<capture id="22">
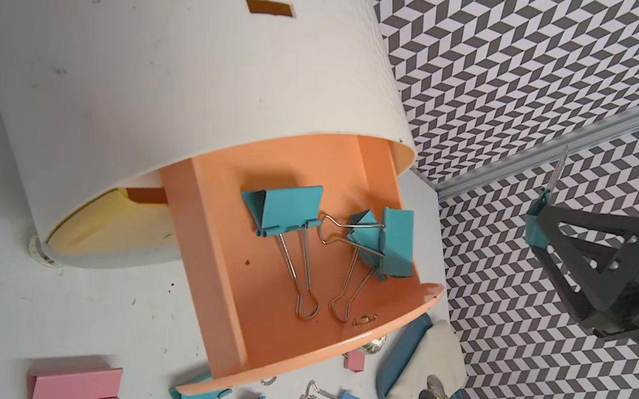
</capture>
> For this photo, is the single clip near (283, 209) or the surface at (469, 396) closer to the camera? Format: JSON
{"answer": "single clip near (283, 209)"}
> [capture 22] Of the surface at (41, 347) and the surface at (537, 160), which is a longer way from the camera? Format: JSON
{"answer": "surface at (537, 160)"}
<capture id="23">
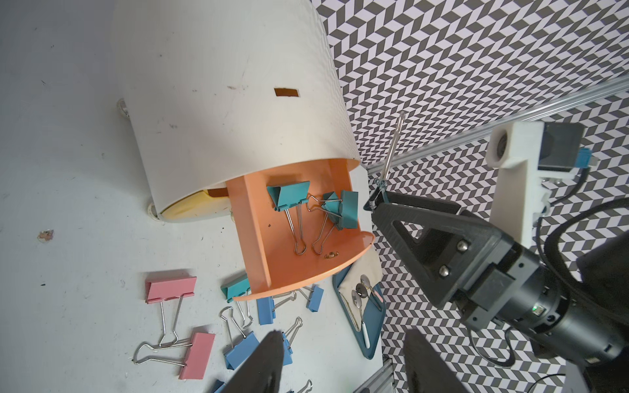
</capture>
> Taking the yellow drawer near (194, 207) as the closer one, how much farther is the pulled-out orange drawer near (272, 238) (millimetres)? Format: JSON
{"answer_mm": 31}
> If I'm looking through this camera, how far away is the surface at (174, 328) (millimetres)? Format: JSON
{"answer_mm": 295}
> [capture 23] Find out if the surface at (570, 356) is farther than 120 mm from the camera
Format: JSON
{"answer": true}
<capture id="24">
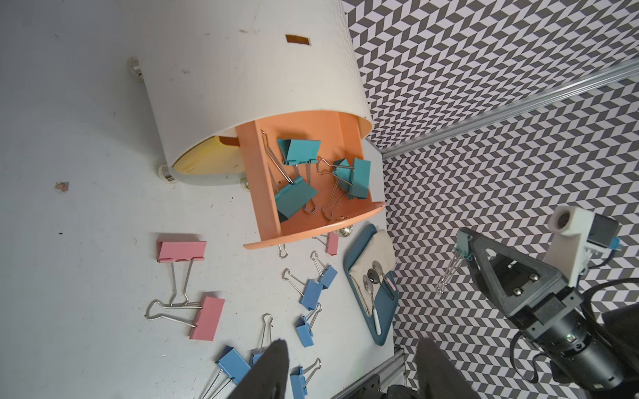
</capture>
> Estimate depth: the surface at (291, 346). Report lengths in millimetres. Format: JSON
{"answer_mm": 445}
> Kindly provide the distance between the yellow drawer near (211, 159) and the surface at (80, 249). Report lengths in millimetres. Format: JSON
{"answer_mm": 172}
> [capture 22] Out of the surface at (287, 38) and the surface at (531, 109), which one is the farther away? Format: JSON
{"answer": "surface at (531, 109)"}
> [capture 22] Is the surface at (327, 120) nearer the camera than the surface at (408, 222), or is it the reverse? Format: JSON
{"answer": "surface at (327, 120)"}
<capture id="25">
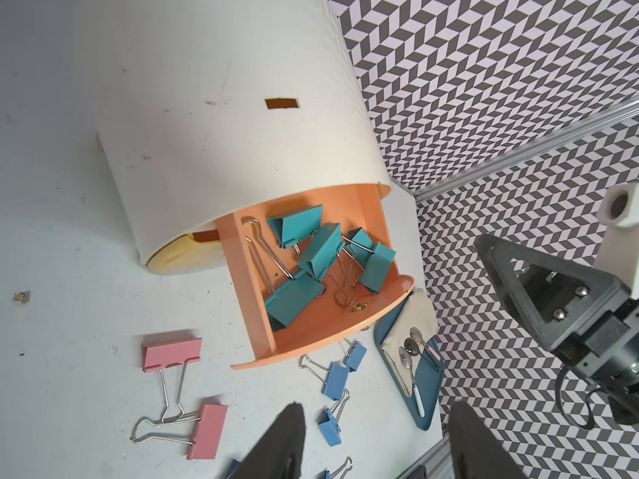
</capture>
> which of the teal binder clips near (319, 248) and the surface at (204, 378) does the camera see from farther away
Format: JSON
{"answer": "surface at (204, 378)"}
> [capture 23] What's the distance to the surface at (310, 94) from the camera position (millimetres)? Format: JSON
{"answer_mm": 209}
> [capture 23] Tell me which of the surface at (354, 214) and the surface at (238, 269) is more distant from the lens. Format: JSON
{"answer": "surface at (238, 269)"}
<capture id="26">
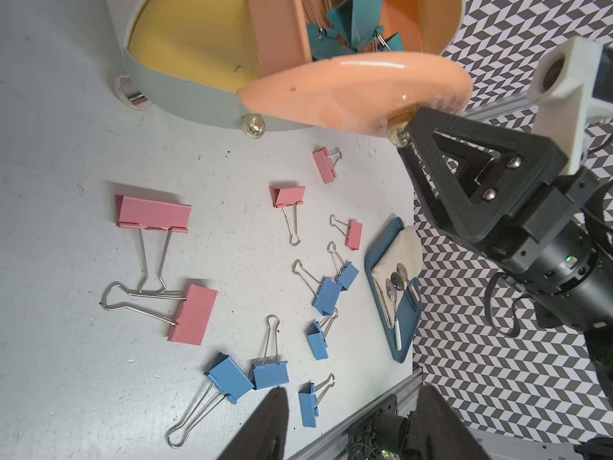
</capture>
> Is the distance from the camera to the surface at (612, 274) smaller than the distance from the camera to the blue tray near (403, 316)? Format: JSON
{"answer": true}
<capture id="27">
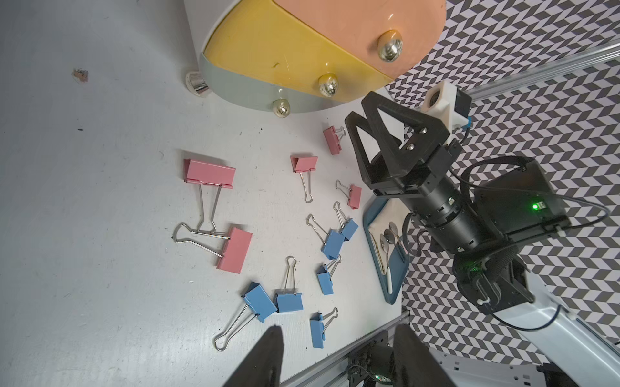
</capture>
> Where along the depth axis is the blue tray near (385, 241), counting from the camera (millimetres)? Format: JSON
{"answer_mm": 655}
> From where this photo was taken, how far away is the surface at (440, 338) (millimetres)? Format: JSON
{"answer_mm": 749}
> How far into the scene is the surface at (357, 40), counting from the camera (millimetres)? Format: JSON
{"answer_mm": 191}
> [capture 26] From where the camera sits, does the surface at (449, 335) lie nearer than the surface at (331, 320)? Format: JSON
{"answer": false}
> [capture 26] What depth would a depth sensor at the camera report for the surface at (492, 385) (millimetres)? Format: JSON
{"answer_mm": 635}
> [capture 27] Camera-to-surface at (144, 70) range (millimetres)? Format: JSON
{"answer_mm": 227}
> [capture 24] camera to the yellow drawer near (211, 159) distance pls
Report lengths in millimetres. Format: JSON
{"answer_mm": 236}
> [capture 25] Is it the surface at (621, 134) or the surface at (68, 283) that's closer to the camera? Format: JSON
{"answer": "surface at (68, 283)"}
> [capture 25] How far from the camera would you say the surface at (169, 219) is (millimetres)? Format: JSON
{"answer_mm": 199}
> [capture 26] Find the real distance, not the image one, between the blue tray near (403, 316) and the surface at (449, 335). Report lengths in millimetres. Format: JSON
{"answer_mm": 196}
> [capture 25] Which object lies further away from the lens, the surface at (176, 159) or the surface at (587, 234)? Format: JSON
{"answer": "surface at (587, 234)"}
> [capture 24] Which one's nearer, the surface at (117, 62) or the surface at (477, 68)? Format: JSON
{"answer": "surface at (117, 62)"}
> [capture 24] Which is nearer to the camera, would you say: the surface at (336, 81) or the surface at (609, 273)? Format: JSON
{"answer": "surface at (336, 81)"}
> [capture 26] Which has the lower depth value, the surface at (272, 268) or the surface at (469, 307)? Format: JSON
{"answer": "surface at (272, 268)"}
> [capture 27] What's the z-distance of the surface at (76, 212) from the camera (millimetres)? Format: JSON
{"answer_mm": 185}
